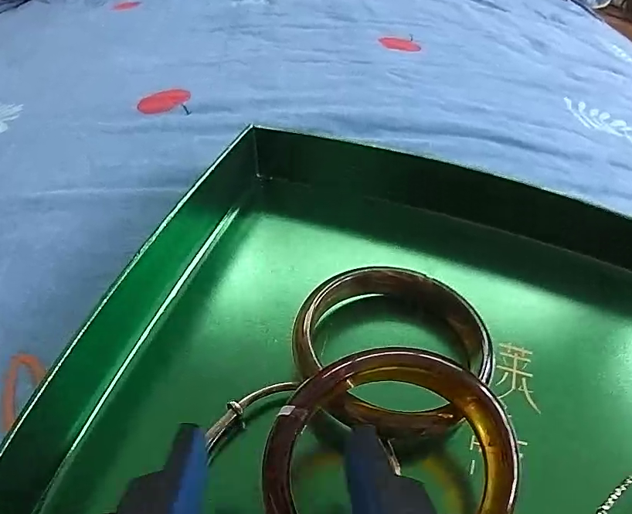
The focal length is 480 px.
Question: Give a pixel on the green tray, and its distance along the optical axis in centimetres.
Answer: (110, 327), 15.8 cm

